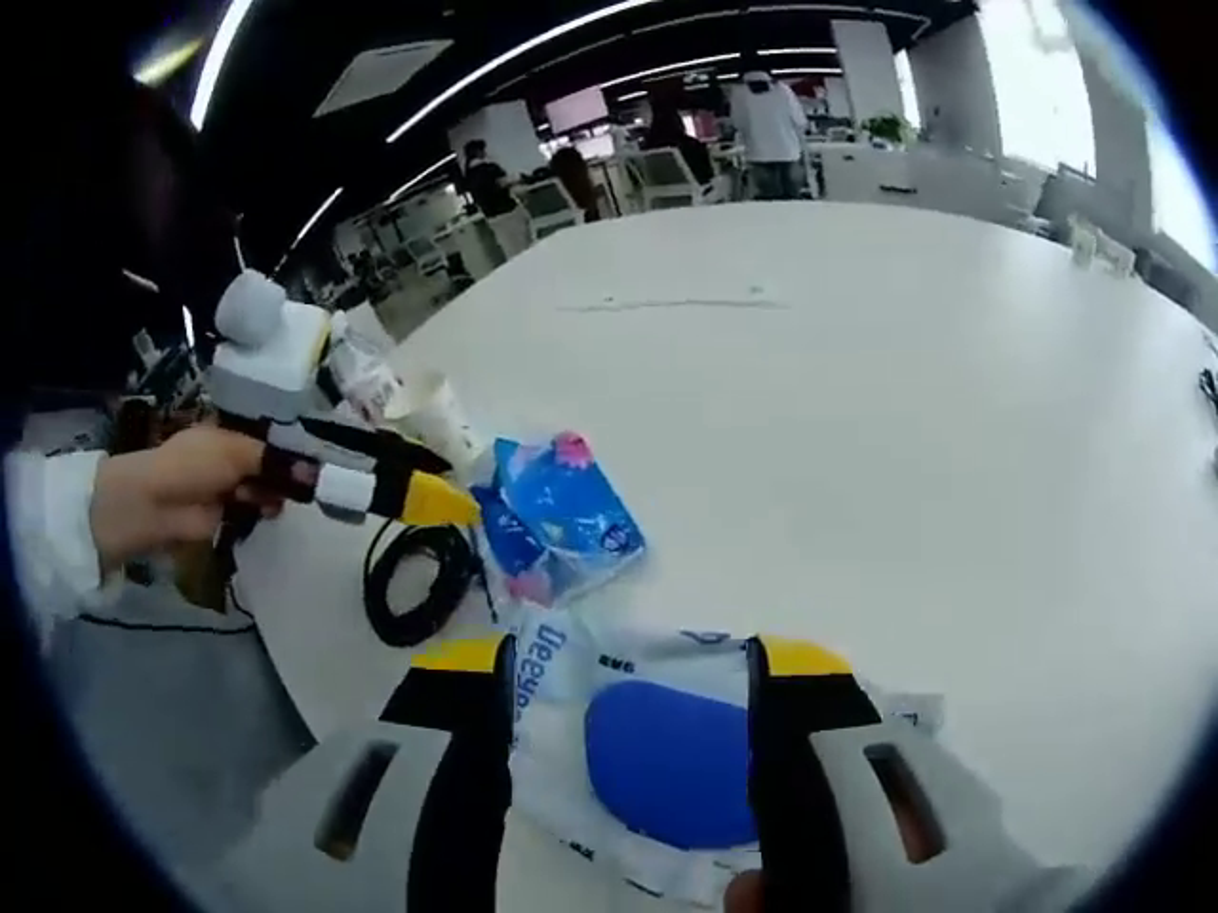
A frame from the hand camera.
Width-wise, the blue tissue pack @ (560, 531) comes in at 4 inches.
